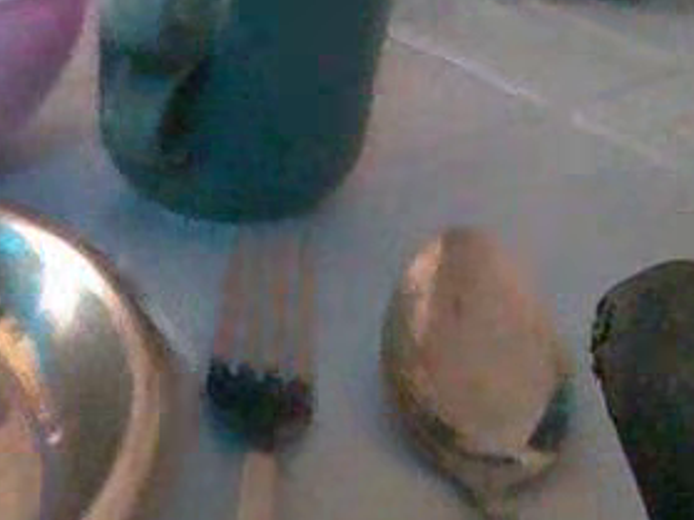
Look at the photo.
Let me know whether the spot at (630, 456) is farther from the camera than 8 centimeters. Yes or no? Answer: yes
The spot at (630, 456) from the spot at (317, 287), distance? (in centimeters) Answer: approximately 15.3 centimeters
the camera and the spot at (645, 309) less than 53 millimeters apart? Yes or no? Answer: no
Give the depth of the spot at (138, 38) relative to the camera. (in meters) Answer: approximately 0.231 meters
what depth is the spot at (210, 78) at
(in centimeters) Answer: approximately 23.5 centimeters
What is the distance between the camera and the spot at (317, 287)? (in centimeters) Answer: approximately 24.9 centimeters
